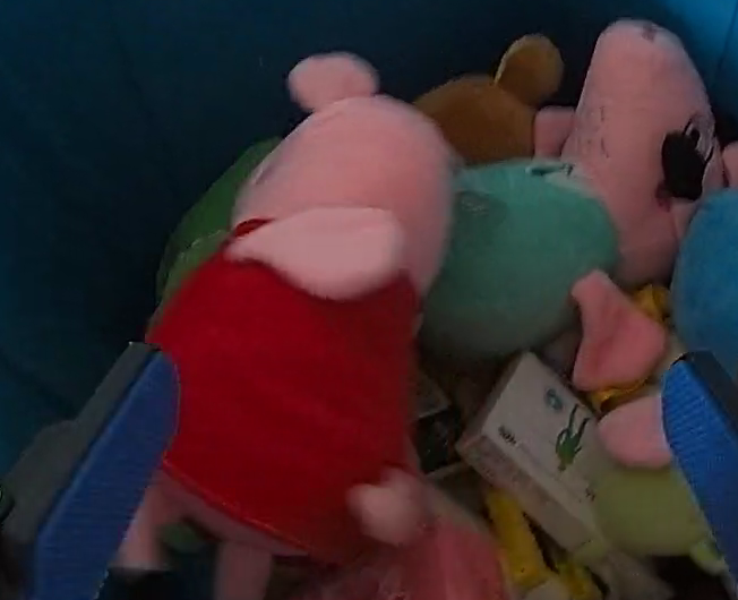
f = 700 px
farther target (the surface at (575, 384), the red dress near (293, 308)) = the surface at (575, 384)
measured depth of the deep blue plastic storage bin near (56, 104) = 313 millimeters
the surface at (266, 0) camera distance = 327 millimeters
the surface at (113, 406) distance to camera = 98 millimeters
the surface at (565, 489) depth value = 280 millimeters
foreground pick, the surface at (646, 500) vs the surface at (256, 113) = the surface at (646, 500)
